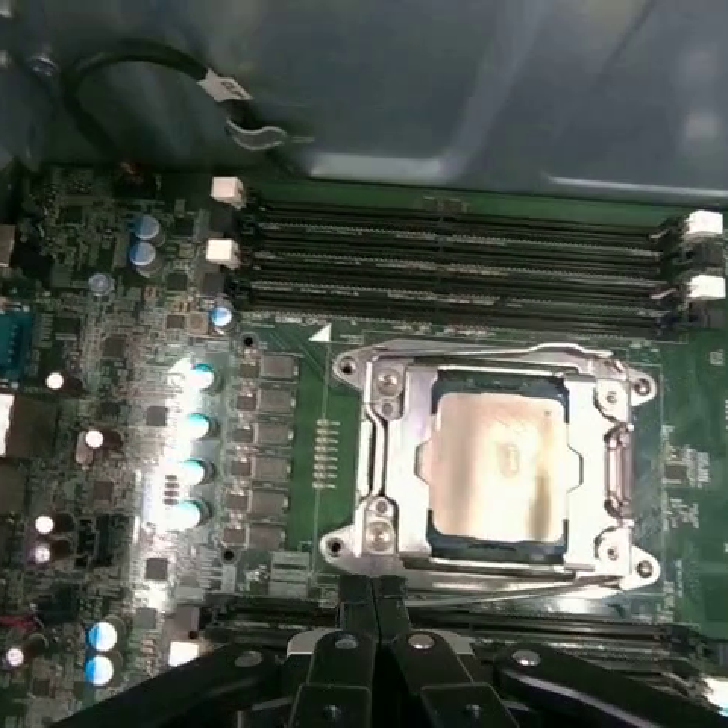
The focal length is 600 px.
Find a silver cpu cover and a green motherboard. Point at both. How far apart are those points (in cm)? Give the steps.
Silver cpu cover: pixel (514, 470), depth ~ 17.9 cm
Green motherboard: pixel (727, 436), depth ~ 18.9 cm
Offset in the image plane ~ 7.2 cm
Depth offset = 18.9 - 17.9 = 1.0 cm
Distance = sqrt(offset in the image plane**2 + depth offset**2) = sqrt(7.2**2 + 1.0**2) = 7.3 cm
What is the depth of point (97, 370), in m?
0.19
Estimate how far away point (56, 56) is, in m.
0.15
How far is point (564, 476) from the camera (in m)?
0.18
